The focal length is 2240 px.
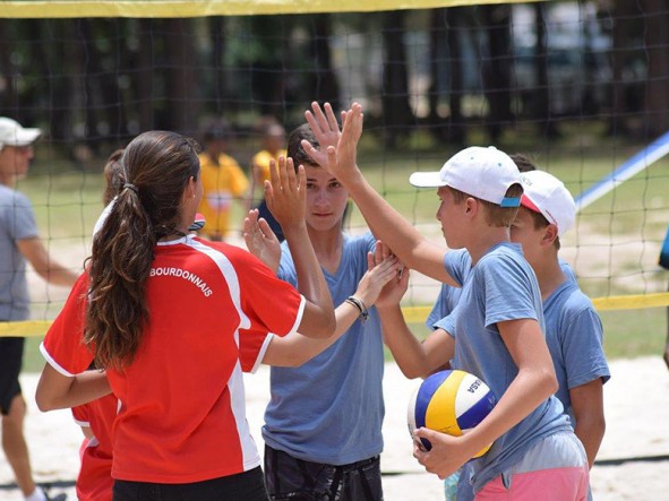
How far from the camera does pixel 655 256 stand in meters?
24.5

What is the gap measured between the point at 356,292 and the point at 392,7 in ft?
11.7

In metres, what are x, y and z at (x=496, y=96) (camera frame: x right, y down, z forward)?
(4.33, -4.12, 60.05)

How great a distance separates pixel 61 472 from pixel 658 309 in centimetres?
901

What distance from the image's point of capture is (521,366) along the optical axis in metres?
5.41

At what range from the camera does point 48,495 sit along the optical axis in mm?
11465

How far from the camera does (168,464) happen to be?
5353 millimetres

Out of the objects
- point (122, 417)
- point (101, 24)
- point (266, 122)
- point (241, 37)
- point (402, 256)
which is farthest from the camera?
point (101, 24)

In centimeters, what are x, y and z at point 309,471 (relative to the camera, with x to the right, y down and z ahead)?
(-8, 70, 709)

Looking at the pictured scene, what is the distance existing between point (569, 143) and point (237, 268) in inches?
2163

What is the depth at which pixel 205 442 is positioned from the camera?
5.40 metres

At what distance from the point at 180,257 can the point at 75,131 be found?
208ft

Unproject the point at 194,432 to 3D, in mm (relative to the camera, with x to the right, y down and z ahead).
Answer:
(-337, 438, 5395)

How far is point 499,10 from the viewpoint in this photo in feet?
242

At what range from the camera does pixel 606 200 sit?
3446 centimetres

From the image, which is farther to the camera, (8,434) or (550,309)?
(8,434)

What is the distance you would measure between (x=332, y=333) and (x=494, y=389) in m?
0.49

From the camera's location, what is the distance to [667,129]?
147 feet

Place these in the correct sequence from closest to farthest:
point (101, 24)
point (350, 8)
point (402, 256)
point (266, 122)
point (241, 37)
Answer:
point (402, 256) → point (350, 8) → point (241, 37) → point (266, 122) → point (101, 24)

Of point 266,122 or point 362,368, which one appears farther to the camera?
point 266,122

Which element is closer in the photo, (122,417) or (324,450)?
(122,417)

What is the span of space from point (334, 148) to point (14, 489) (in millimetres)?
5764

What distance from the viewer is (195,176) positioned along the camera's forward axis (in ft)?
18.3
